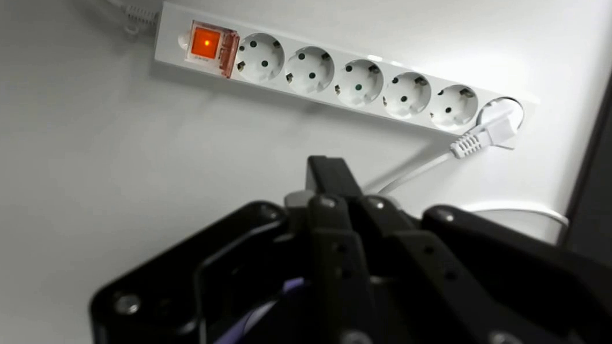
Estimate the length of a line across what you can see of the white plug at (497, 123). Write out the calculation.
Real span ≈ 5.8 cm
Edges: (470, 155), (515, 103)
Span in pixels = √((515 − 470)² + (155 − 103)²) = 69 px
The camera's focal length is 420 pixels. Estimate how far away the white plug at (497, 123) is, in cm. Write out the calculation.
Depth = focal length × real span / span in pixels = 420 × 5.8 / 69 = 35.3 cm
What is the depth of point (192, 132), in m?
0.407
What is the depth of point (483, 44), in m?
0.380
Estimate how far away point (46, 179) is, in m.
0.424
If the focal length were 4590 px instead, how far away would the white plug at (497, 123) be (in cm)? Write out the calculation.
Depth = focal length × real span / span in pixels = 4590 × 5.8 / 69 = 385.8 cm
